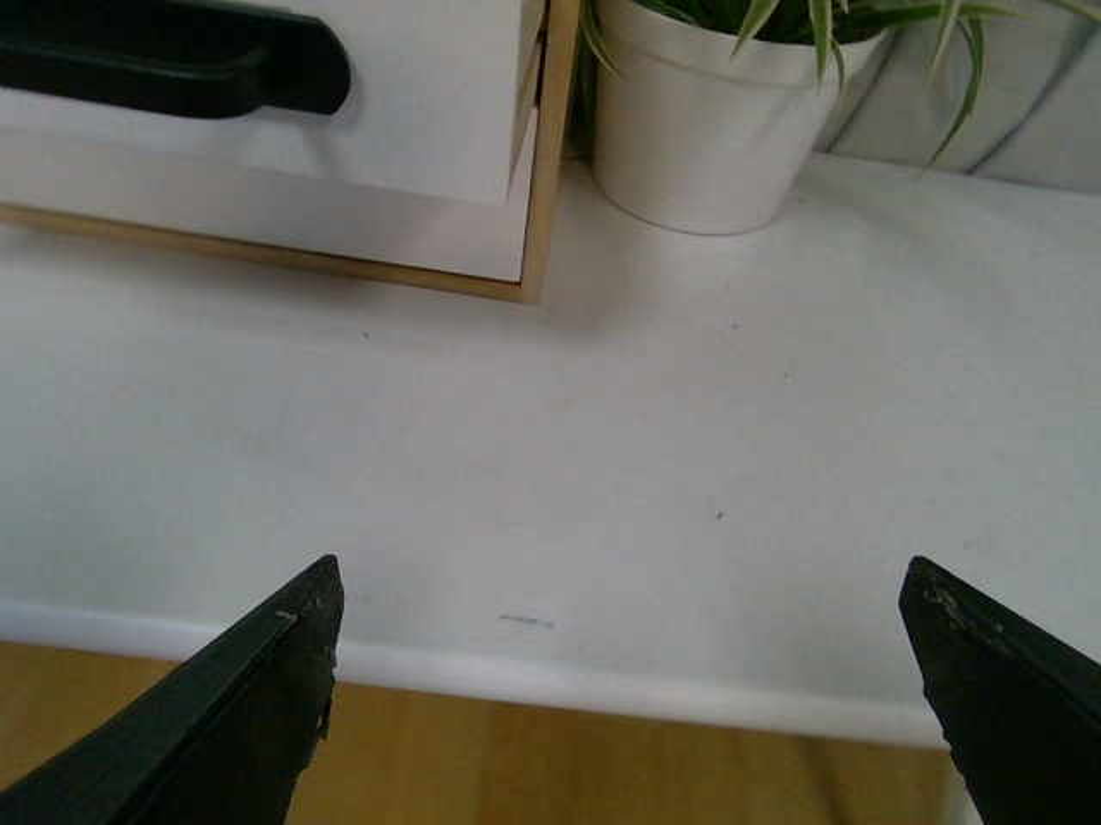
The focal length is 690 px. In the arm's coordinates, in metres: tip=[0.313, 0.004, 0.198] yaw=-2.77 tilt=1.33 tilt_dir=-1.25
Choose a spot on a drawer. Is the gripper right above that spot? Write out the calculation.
Drawer: pixel (432, 103)
Spot straight below the gripper: below the picture
Offset right in the picture ≈ -0.047 m
Offset up in the picture ≈ 0.168 m
Picture right, in the arm's axes = (cos(yaw), sin(yaw)) = (cos(-2.77), sin(-2.77)) = (-0.932, -0.363)
Picture up, in the arm's axes = (-sin(yaw), cos(yaw)) = (0.363, -0.932)
Move = offset right × picture right + offset up × picture up = -0.047 × (-0.932, -0.363) + 0.168 × (0.363, -0.932) = (0.105, -0.140) m
Goal = tip + move = (0.313, 0.004) + (0.105, -0.140) = (0.418, -0.136) m
Length of the move = √(0.105² + (-0.140)²) = 0.175 m
Lined up (within 0.02 m)? 0.175 ≥ 0.02, so no
